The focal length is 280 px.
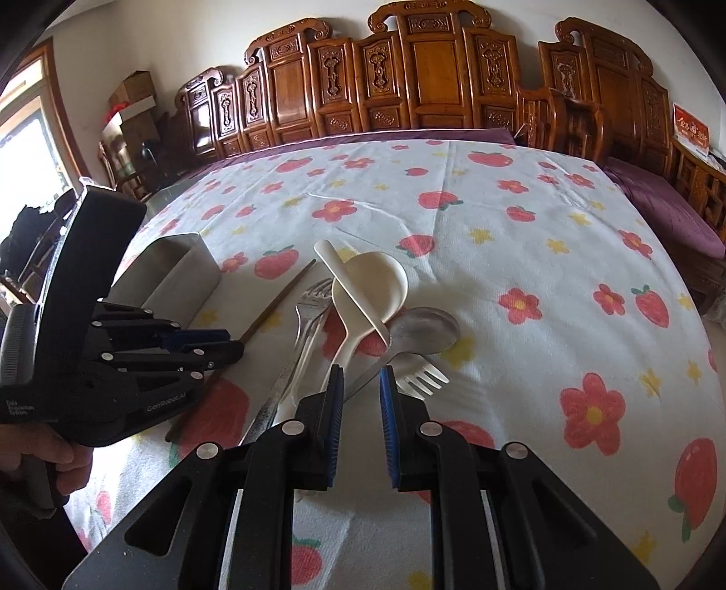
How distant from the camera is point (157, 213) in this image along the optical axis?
1.879ft

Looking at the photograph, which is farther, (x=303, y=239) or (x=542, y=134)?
(x=542, y=134)

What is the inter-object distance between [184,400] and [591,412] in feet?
0.755

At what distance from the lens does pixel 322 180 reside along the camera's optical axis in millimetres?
410

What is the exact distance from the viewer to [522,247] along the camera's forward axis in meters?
0.227

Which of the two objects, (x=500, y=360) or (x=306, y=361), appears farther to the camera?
(x=306, y=361)

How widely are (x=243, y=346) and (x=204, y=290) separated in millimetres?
101

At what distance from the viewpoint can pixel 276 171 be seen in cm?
50.4

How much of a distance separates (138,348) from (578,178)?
0.590m

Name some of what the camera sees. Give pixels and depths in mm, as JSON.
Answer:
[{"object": "metal box", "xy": [177, 277], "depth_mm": 218}, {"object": "tablecloth", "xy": [544, 253], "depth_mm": 217}]

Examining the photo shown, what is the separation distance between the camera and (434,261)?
23.4 cm

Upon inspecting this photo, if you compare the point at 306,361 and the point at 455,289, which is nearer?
the point at 306,361

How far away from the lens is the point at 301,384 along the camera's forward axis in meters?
0.176

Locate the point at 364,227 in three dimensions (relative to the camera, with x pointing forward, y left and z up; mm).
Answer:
(290, -3, 84)

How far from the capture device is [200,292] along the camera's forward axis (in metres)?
0.249

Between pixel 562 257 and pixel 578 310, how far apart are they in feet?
0.217

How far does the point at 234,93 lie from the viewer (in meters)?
1.106

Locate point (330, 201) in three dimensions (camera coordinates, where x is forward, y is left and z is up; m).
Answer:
(0.349, 0.041, 0.138)
